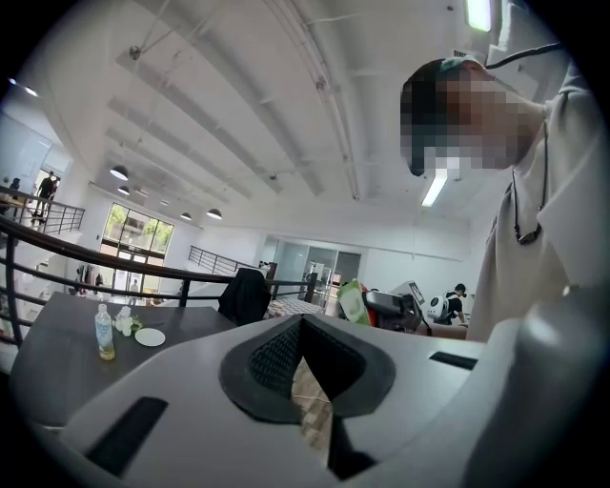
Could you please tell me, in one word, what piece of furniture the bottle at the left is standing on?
Table
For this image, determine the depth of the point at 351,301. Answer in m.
0.2 meters.
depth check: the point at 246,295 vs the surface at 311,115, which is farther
The surface at 311,115.
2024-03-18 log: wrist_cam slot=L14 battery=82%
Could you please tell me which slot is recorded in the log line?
Slot L14
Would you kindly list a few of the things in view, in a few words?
Bottle, table, railing, hanging lamps, people
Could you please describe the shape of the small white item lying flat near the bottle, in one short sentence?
It is round and flat, like a disc.
